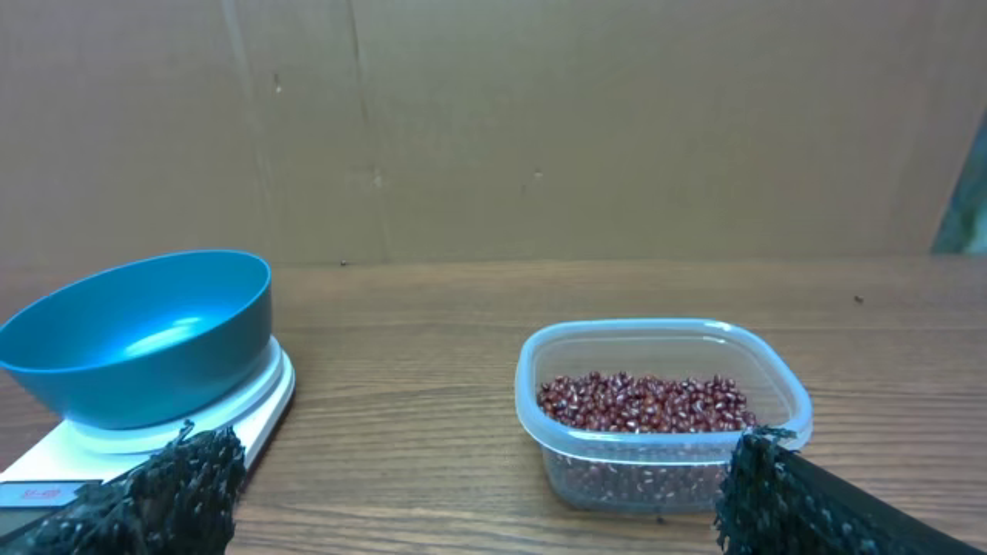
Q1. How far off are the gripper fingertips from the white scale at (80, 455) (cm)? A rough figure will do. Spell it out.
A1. thirty-seven centimetres

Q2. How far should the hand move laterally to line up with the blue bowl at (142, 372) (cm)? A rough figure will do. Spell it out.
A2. left twenty-one centimetres

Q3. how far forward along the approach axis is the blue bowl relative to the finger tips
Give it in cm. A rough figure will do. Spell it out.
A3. seventeen centimetres

